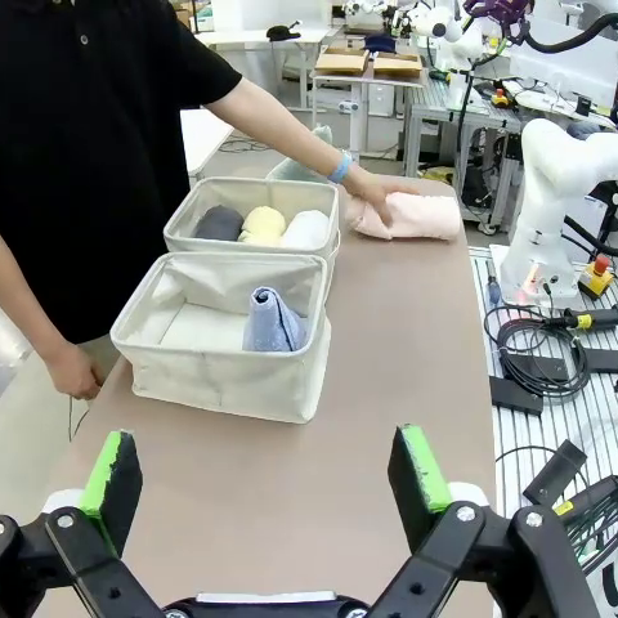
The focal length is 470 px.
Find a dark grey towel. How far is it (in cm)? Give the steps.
Position in the image: (222, 224)
Edges: (199, 221), (242, 224)
Apparent span = √((242 - 199)² + (224 - 221)²) = 43 px
Real span ≈ 8.7 cm
Depth = focal length × real span / apparent span = 470 × 8.7 / 43 = 95.1 cm
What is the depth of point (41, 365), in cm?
200.3
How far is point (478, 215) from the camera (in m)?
2.428
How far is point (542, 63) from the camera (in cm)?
180.3
